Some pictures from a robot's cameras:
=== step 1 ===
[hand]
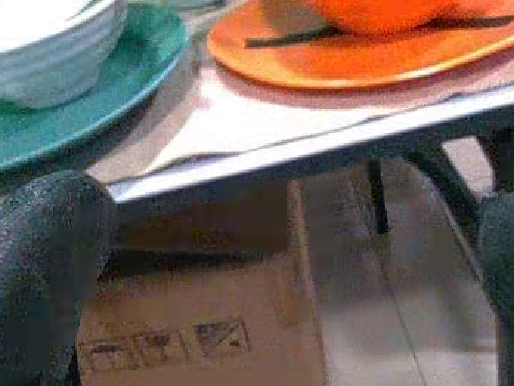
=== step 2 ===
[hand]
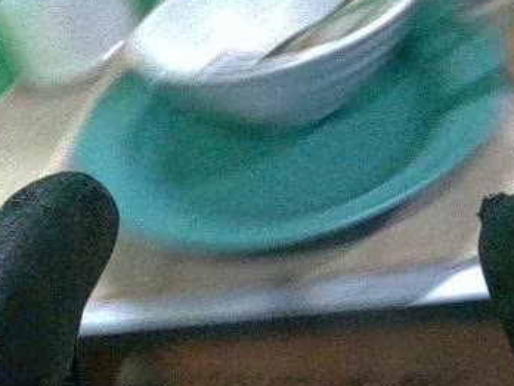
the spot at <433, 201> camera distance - 11 inches
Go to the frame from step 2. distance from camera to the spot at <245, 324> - 11 inches
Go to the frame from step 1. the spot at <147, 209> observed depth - 13 inches
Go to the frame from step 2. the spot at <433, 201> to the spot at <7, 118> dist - 13 inches
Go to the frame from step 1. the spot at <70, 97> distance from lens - 16 inches
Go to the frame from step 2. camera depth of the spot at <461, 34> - 12 inches
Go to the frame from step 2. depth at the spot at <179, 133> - 14 inches
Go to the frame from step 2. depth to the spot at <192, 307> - 11 inches
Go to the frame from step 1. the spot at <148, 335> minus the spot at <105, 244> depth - 19 inches
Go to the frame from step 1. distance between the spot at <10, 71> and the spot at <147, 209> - 5 inches
